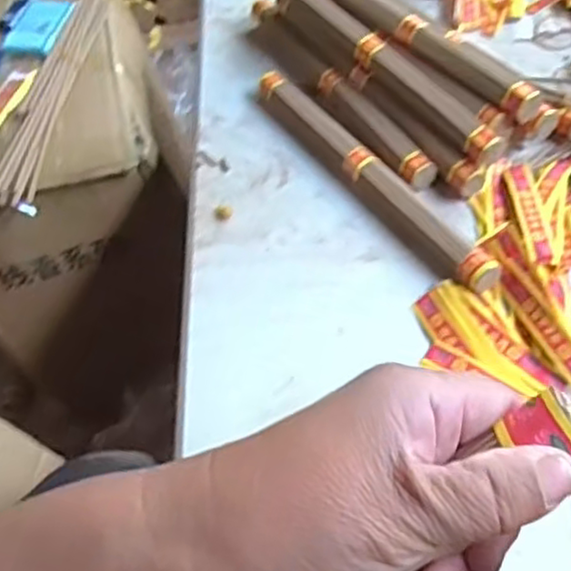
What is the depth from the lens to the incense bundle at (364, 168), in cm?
58.5
